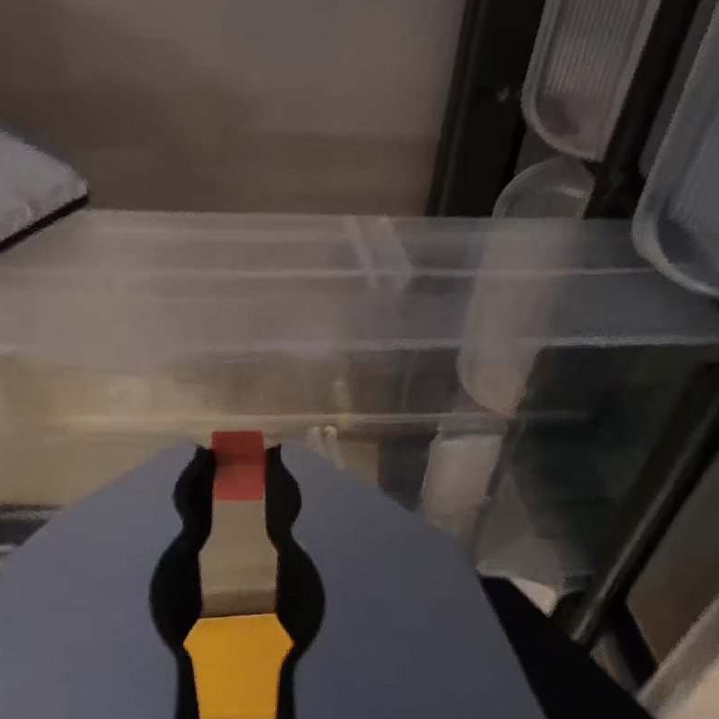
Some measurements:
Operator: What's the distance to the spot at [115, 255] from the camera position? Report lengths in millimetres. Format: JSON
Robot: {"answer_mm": 108}
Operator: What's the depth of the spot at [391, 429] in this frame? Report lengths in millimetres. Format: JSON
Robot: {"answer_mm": 160}
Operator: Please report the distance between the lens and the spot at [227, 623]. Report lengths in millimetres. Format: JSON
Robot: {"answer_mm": 296}
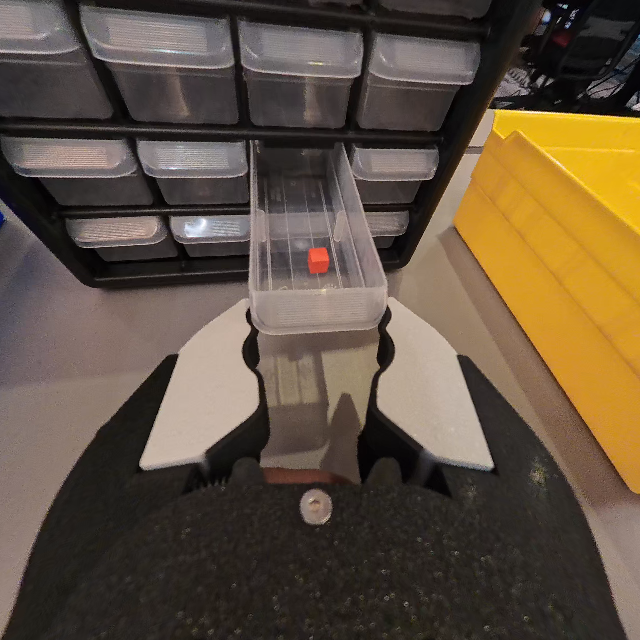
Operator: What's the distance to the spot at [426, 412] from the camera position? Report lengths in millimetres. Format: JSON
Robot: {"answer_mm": 71}
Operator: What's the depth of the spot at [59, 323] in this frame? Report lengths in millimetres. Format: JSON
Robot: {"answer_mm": 194}
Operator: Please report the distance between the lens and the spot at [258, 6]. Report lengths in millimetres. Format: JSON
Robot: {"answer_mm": 110}
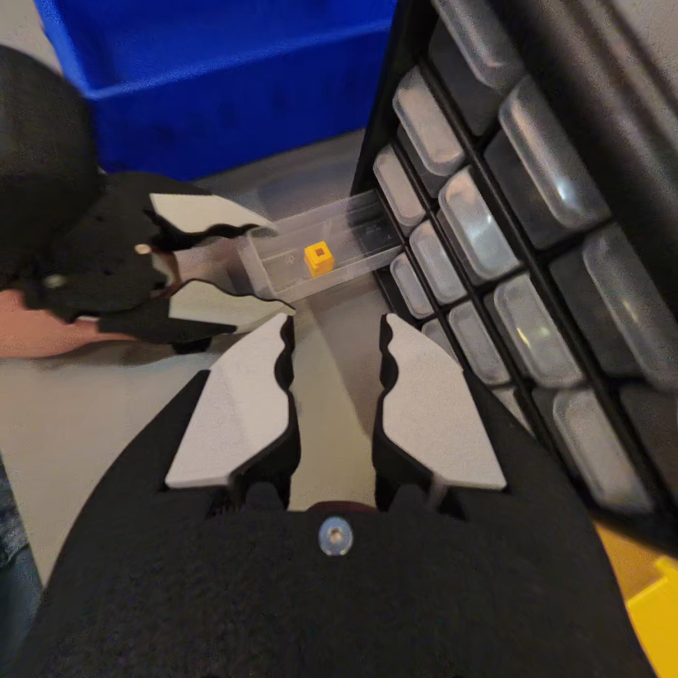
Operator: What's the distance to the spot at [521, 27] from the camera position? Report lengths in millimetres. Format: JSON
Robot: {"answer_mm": 89}
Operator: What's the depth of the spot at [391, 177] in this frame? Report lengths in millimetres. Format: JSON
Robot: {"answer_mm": 195}
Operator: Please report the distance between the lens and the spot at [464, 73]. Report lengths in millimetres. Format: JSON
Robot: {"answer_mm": 126}
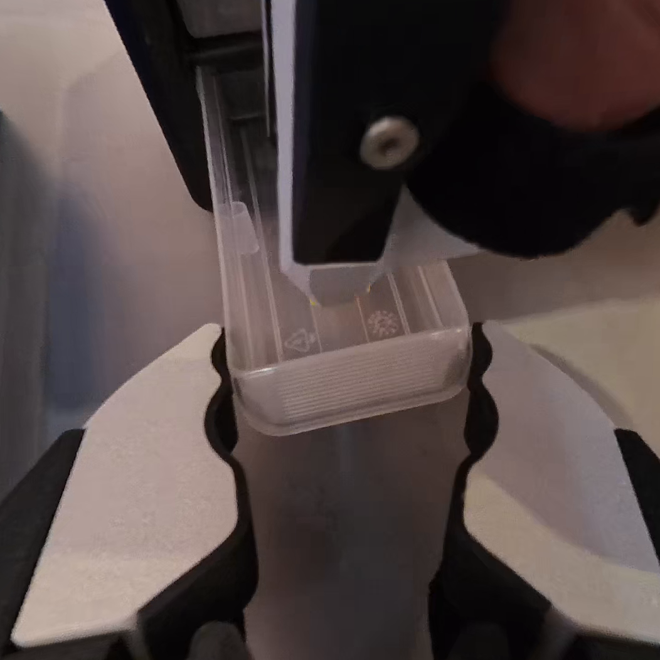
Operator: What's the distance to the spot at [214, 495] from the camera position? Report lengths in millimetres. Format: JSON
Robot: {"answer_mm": 77}
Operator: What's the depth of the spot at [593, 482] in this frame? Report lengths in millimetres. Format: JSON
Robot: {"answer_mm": 75}
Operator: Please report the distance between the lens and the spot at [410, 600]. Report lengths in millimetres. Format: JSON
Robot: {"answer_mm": 143}
